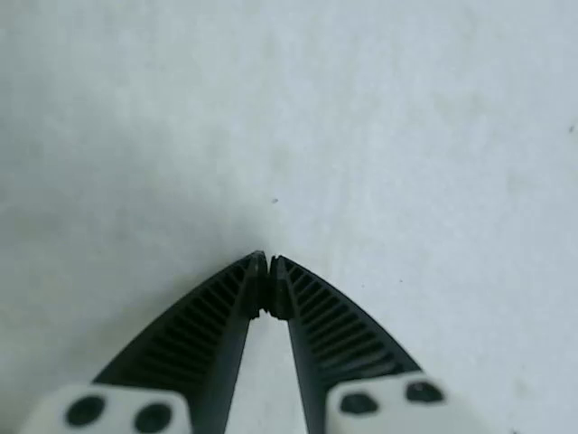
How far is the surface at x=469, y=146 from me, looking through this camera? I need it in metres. Somewhere near 0.176 m.
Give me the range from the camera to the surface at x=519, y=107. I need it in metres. Roughly 0.181 m from the viewpoint.
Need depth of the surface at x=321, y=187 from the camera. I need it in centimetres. The camera is 15.5 cm from the surface at x=321, y=187.
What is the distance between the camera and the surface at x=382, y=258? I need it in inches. Close to 6.6 in.
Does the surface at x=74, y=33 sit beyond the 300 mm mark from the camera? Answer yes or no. No
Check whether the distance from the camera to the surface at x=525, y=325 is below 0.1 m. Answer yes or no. No
